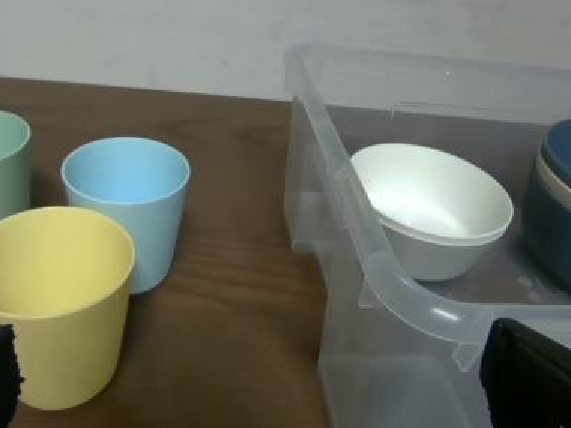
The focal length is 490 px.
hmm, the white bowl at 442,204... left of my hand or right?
right
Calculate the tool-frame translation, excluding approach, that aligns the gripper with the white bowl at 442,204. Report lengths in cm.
right 16 cm / down 12 cm
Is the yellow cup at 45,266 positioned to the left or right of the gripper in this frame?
left
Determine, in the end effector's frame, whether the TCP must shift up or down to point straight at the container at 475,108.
down
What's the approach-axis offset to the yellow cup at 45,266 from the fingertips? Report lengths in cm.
15 cm
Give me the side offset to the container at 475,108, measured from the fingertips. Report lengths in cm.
right 19 cm
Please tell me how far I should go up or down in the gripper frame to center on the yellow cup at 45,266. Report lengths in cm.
down 9 cm
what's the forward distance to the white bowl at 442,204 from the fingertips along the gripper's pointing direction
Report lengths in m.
0.27 m
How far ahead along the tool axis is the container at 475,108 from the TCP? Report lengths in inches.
12 in
